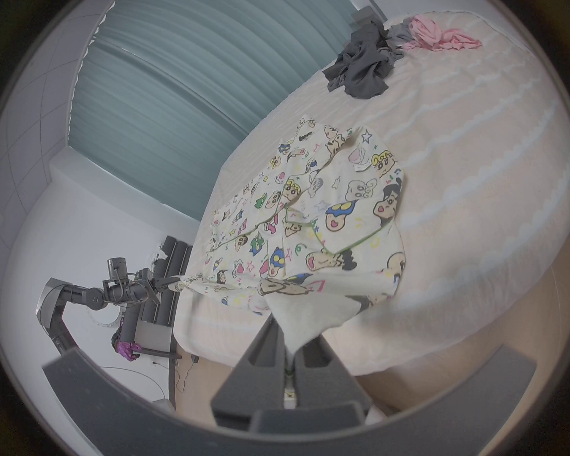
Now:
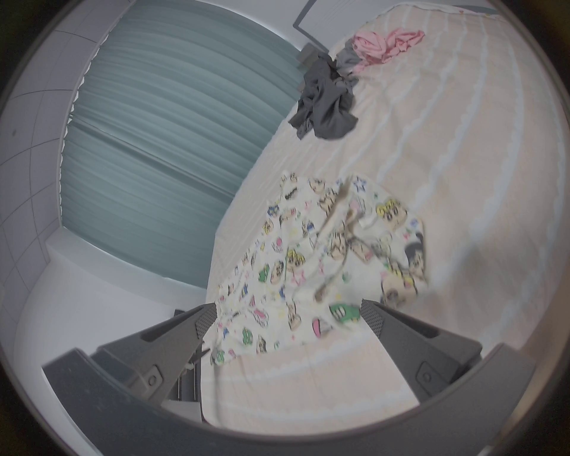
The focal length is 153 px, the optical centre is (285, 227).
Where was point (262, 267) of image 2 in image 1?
[260, 196]
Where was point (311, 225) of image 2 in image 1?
[314, 163]
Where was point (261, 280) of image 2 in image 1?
[257, 206]
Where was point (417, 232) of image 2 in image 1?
[397, 178]
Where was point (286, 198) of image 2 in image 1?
[299, 139]
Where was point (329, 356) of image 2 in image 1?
[297, 268]
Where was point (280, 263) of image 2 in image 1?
[278, 192]
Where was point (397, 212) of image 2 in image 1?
[387, 162]
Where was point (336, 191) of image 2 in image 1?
[344, 137]
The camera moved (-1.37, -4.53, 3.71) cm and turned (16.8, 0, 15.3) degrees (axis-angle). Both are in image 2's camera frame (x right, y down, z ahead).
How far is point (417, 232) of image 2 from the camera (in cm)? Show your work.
Same point in image 1: (397, 178)
Lens distortion: too large to triangulate
Depth by eye ≈ 12.1 cm
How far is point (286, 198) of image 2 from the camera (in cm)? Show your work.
Same point in image 1: (299, 139)
Lens distortion: too large to triangulate
Depth by eye ≈ 40.2 cm
